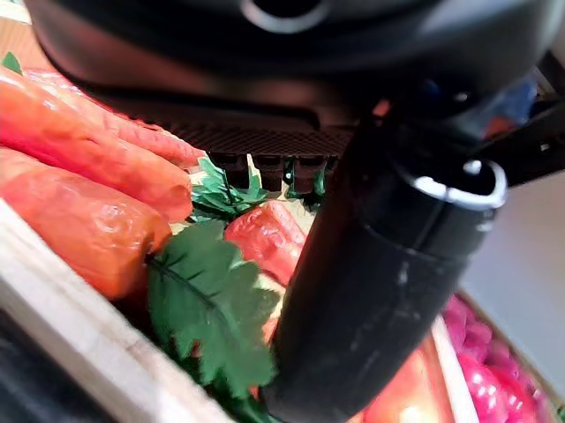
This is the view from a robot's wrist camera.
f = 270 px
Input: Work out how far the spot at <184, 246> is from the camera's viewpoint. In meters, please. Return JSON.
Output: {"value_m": 0.100}
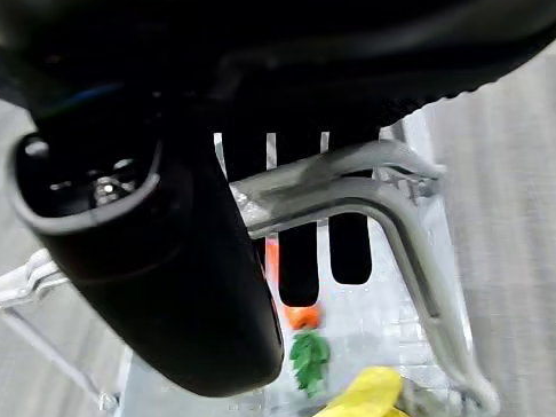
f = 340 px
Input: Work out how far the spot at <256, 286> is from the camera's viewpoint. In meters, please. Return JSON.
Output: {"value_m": 0.068}
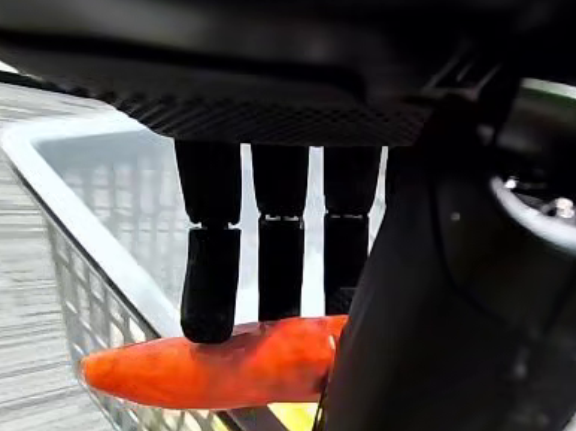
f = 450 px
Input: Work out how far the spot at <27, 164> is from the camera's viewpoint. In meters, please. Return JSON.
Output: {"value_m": 0.218}
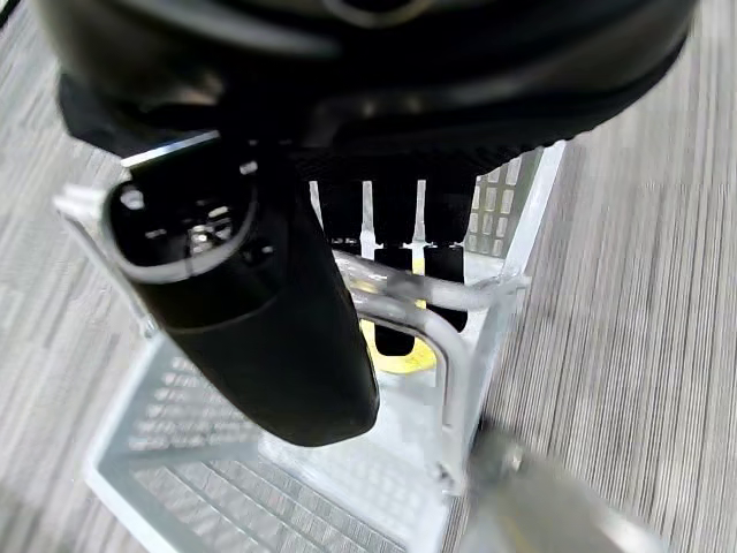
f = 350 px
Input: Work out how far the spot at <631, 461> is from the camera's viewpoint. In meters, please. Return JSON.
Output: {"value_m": 0.483}
